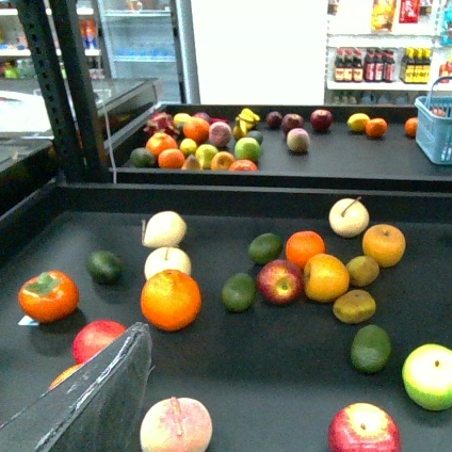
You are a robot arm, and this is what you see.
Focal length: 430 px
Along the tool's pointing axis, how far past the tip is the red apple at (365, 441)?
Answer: 223 mm or so.
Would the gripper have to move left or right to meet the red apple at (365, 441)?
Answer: Easy: right.
